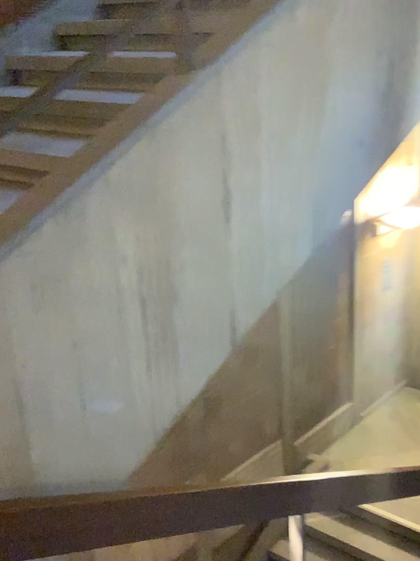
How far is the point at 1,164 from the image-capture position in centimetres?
288

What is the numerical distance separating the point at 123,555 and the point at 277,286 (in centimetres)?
93

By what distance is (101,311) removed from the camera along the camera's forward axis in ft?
6.10

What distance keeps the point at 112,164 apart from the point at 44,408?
58cm

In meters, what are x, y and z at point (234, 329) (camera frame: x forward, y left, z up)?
(2.31, -0.07, -0.15)

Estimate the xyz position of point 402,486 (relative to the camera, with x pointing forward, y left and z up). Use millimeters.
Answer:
(2846, -736, -790)

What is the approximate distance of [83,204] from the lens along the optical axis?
5.78ft

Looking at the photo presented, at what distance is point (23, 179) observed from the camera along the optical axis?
2.80 metres

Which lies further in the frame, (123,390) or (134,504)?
(123,390)

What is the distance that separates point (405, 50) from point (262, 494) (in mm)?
1668

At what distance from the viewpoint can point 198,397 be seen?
2.25 metres

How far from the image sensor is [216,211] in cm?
212

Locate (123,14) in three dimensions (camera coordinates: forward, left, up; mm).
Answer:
(3794, 421, 1296)

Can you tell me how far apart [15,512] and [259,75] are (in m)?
1.30

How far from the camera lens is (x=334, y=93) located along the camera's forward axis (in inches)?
99.1

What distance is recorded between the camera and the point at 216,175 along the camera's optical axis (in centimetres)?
209

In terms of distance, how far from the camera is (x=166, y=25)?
3.61 m

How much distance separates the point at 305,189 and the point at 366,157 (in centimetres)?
42

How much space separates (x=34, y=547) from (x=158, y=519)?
381 mm
